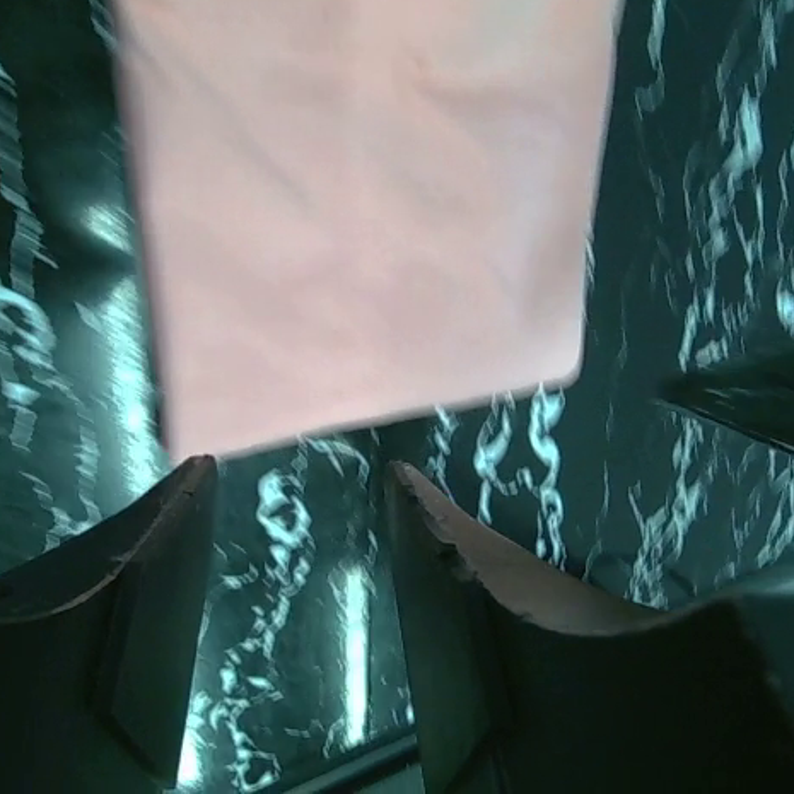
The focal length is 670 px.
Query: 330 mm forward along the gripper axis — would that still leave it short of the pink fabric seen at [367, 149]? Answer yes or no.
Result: No.
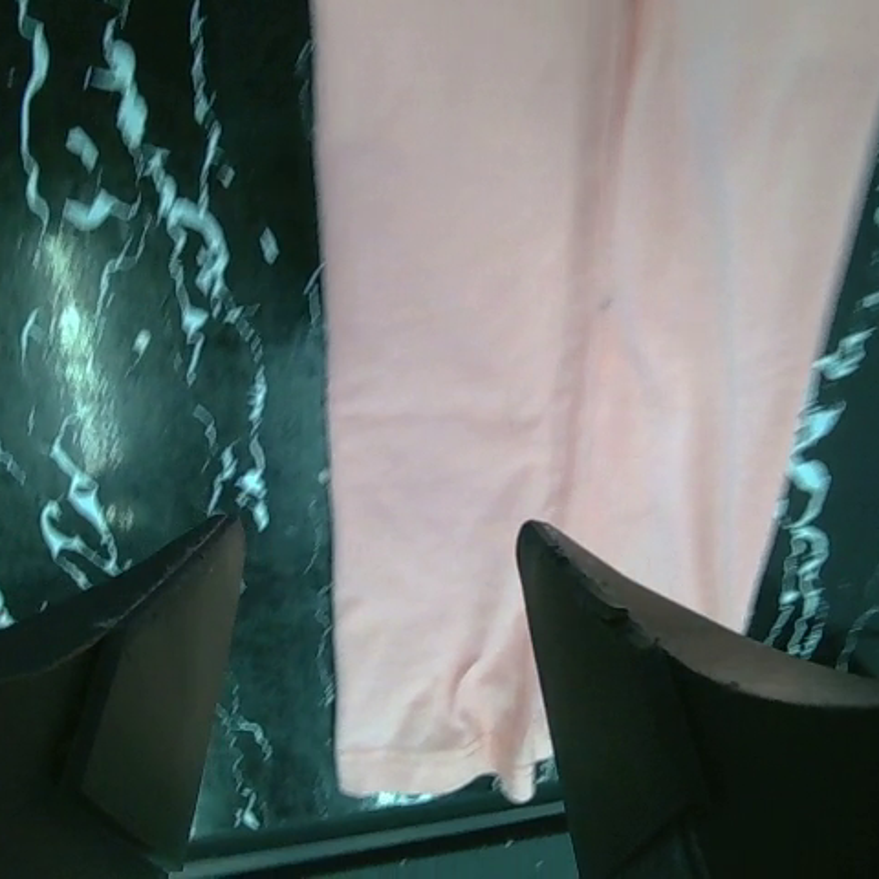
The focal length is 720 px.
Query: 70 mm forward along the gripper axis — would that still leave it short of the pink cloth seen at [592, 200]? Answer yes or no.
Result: Yes.
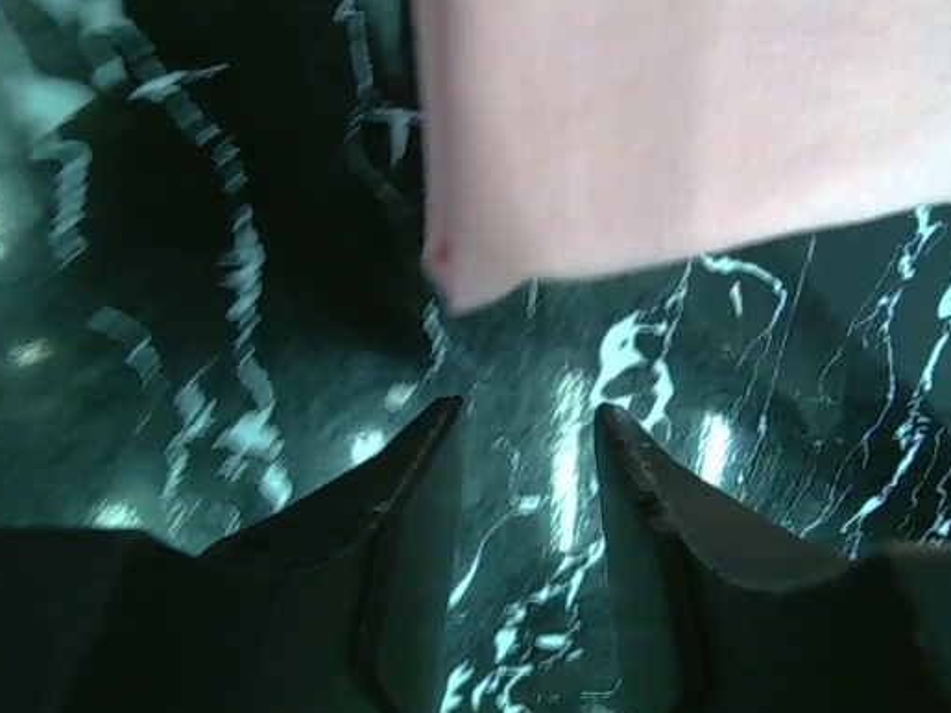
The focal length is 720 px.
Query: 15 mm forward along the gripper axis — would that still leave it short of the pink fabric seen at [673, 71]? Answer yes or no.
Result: Yes.
